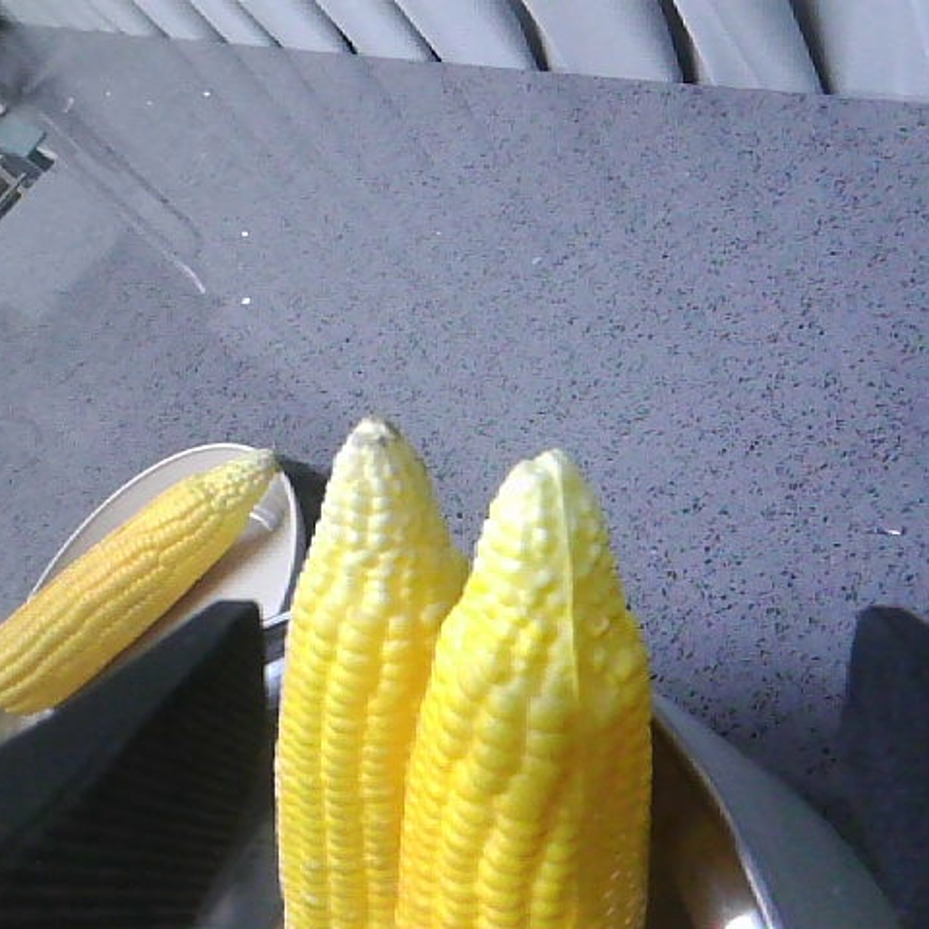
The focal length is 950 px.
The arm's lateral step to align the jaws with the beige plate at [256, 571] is 0.146 metres left.
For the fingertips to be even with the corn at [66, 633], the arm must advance 0.291 metres.
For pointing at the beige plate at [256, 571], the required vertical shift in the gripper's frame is down.
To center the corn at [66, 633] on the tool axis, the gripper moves 0.232 metres left and 0.180 metres down.
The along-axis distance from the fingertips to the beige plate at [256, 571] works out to 0.308 metres.
